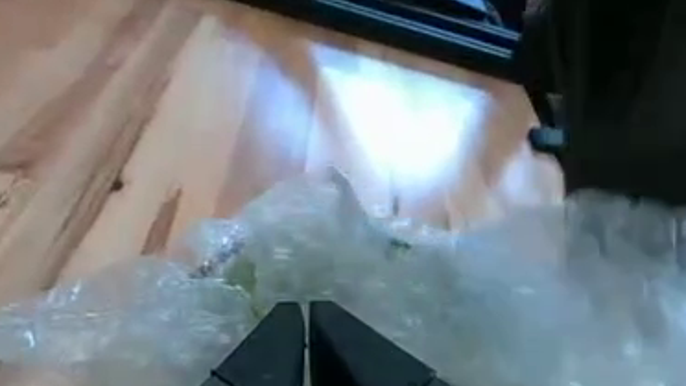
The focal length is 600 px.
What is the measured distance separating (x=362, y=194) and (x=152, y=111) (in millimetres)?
132

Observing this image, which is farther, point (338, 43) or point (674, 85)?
point (338, 43)

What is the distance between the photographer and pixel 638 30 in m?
0.119

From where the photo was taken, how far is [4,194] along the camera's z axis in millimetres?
256

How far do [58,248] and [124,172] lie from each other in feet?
0.210

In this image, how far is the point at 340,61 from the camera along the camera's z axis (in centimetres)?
47.2

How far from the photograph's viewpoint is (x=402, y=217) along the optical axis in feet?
1.108

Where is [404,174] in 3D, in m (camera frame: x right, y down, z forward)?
(0.035, -0.011, 0.373)

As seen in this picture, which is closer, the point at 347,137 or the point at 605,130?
the point at 605,130

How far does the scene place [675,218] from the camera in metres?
0.132

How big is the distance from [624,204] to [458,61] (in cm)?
41.7

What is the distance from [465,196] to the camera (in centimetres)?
37.4

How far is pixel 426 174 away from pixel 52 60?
244 mm

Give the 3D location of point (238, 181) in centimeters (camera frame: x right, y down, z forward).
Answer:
(-5.7, -0.6, 31.7)

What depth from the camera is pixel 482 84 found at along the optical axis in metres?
0.515

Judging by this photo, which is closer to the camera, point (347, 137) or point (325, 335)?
point (325, 335)

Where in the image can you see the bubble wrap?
[264, 270]

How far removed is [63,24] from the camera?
0.396m
